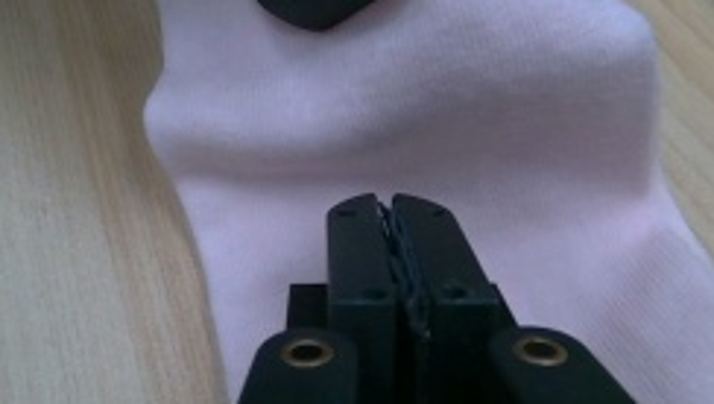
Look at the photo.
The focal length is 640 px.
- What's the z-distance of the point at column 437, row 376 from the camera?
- About 0.07 metres.
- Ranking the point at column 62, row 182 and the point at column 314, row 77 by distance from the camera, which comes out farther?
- The point at column 62, row 182.
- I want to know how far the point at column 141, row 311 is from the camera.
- About 0.11 metres.
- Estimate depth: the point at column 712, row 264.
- About 0.12 metres.
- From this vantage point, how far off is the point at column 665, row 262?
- About 0.10 metres.
